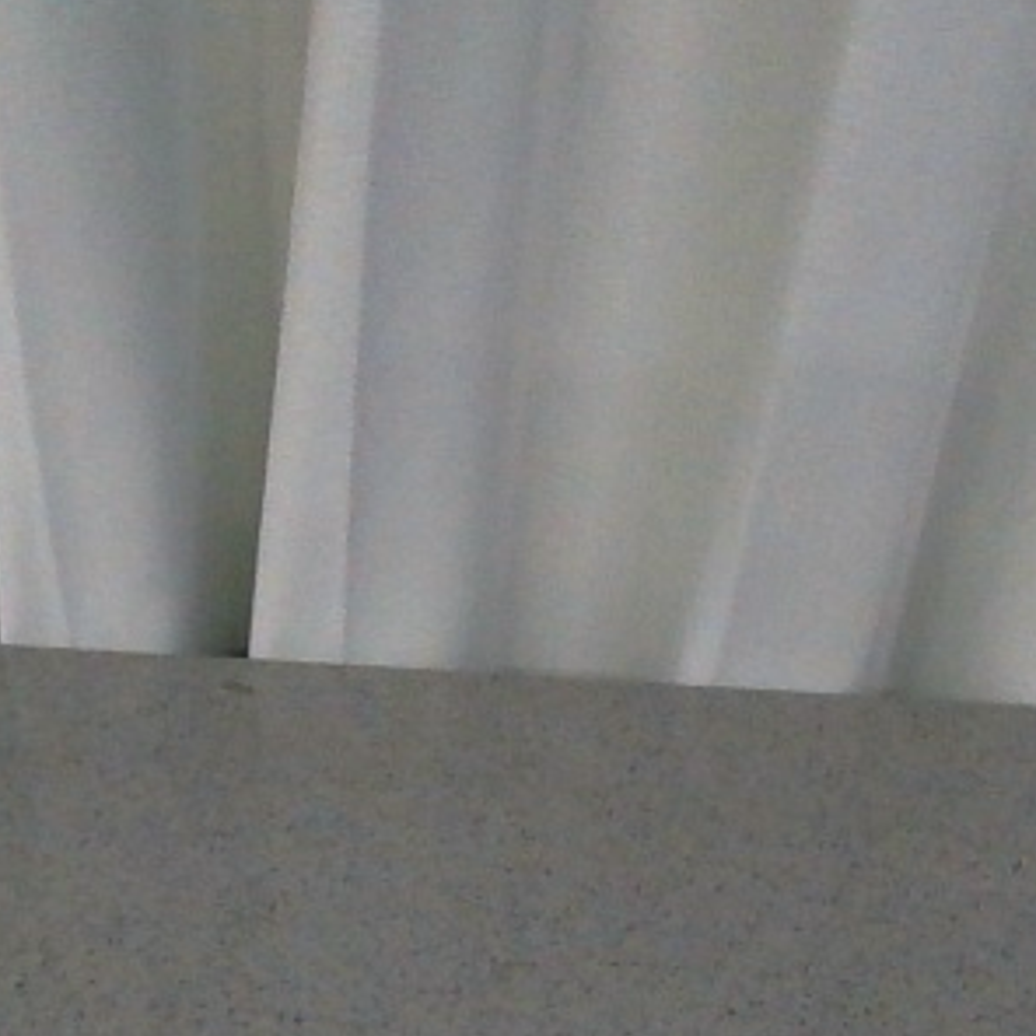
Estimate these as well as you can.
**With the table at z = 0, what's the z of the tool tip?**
0.258 meters

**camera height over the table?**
0.328 meters

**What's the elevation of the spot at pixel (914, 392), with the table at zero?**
0.150 meters

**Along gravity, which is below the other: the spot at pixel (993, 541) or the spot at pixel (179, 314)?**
the spot at pixel (993, 541)

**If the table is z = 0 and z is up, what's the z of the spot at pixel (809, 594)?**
0.053 meters

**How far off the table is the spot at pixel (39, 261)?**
0.195 meters

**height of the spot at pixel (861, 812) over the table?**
0.000 meters

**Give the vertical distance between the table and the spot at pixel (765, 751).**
0.000 meters

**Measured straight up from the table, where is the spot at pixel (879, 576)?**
0.064 meters

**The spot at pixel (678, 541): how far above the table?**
0.069 meters

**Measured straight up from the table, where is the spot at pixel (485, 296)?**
0.182 meters

